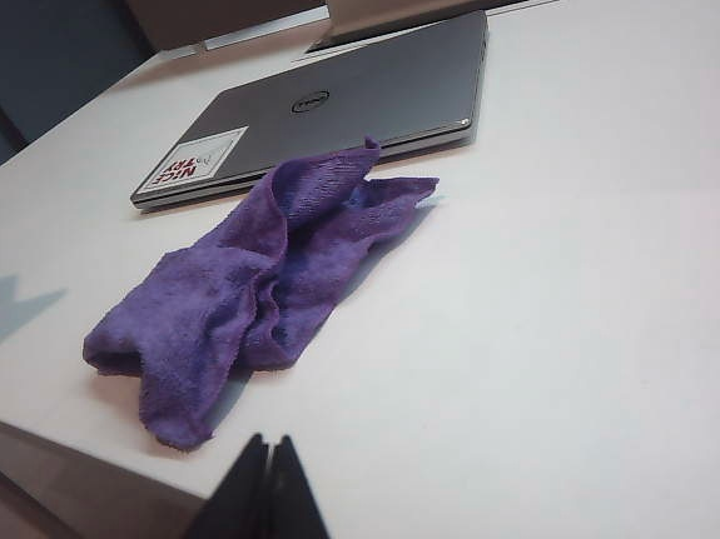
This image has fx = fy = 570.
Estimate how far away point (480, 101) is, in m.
0.463
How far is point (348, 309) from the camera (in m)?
0.322
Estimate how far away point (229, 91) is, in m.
0.694
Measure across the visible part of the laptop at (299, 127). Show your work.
Actual span ≈ 32.8 cm
Edge pixels: (149, 172), (480, 74)
Span in the image = √((480 - 149)² + (172 - 74)²) = 345 px
